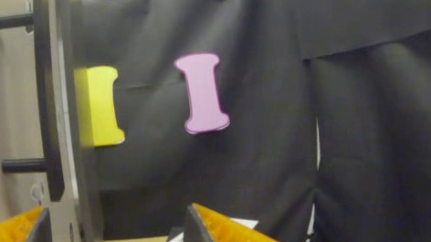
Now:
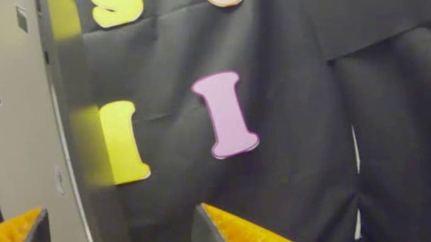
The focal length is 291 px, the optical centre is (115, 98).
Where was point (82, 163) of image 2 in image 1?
[78, 110]
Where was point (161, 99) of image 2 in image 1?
[143, 70]
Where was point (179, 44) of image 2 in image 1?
[168, 21]
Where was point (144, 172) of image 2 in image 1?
[119, 137]
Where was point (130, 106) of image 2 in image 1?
[113, 72]
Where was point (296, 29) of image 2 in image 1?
[279, 25]
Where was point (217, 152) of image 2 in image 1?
[190, 127]
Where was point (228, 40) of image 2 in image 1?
[214, 25]
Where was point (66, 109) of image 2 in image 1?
[69, 64]
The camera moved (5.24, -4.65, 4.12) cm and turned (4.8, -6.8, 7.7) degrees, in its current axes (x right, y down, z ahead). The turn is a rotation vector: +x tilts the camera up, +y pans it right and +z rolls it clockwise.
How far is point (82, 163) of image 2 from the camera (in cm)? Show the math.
Match in image 1: (78, 110)
Lens distortion: too large to triangulate
Depth ≈ 43.6 cm
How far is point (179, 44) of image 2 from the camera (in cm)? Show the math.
Match in image 1: (168, 21)
Lens distortion: too large to triangulate
Depth ≈ 91.5 cm
